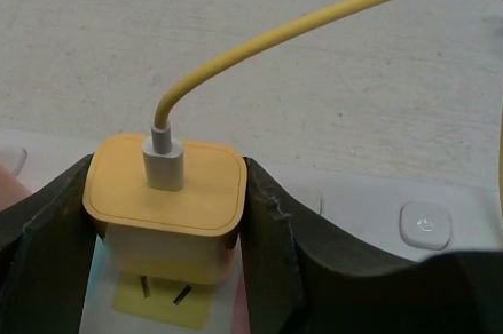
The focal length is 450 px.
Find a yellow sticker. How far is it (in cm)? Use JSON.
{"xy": [131, 305], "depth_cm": 17.8}
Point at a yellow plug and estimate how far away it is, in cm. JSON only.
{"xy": [165, 193], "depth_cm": 11.7}
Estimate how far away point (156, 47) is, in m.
0.259
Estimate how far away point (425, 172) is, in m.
0.191
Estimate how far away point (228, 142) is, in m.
0.216
